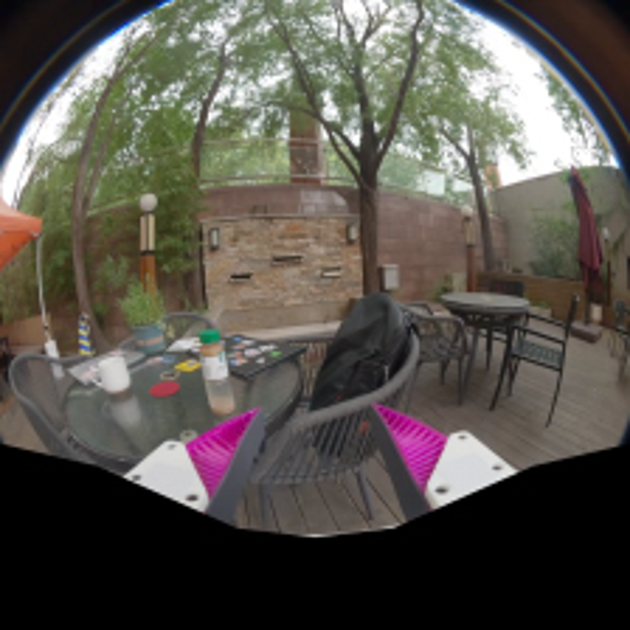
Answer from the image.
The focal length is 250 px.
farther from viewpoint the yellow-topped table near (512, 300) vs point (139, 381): can't see any yellow-topped table
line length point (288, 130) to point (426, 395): 174.2 inches
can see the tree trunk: Y
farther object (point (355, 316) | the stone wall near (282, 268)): the stone wall near (282, 268)
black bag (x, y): (361, 350)
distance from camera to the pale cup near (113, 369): 18.8 inches
